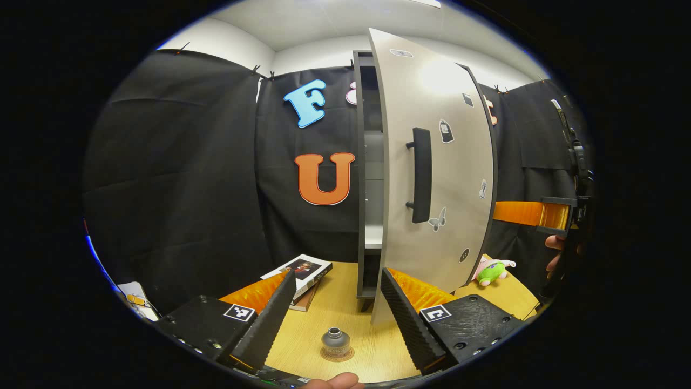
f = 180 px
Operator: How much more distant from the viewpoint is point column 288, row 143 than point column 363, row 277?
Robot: 44.5 cm
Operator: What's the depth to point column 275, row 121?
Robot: 85.2 cm
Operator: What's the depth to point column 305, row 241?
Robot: 90.8 cm
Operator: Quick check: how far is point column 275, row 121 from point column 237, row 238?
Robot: 75.9 cm
